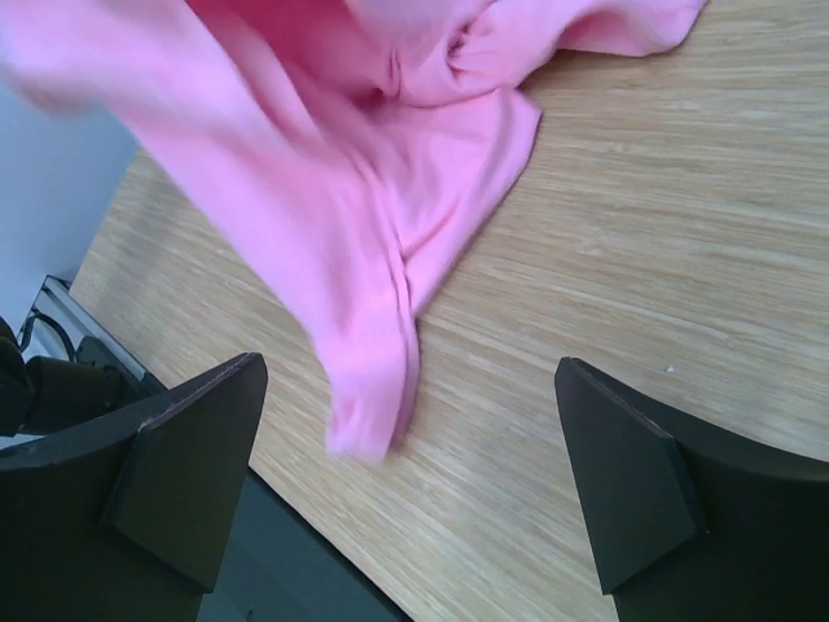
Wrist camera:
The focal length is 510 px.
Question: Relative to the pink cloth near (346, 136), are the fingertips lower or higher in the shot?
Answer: Lower.

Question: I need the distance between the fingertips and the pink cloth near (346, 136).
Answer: 0.198 m.

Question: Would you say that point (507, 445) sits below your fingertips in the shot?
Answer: Yes.

